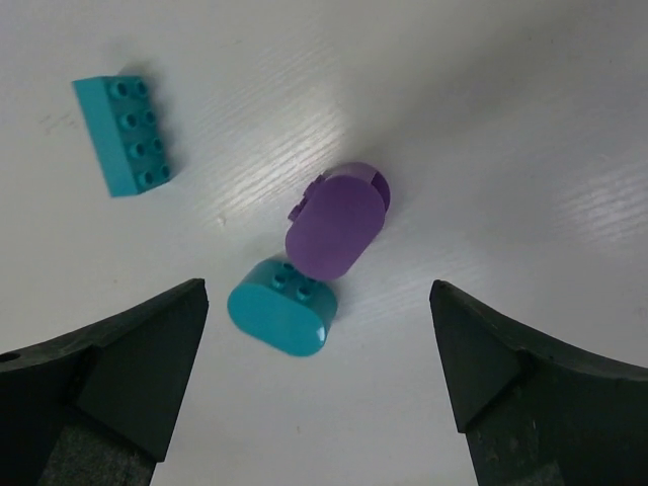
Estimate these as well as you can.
Determine the length of the teal plastic brick seen at (115, 103).
A: 6.1 cm
B: 2.4 cm
C: 3.8 cm
D: 1.5 cm
A
Quick one: is the teal plastic brick seen at (115, 103) under 6 cm wide?
A: No
B: Yes
B
Depth to the teal plastic brick seen at (115, 103), please.
A: 14.3 cm
B: 9.7 cm
C: 20.9 cm
D: 30.6 cm
C
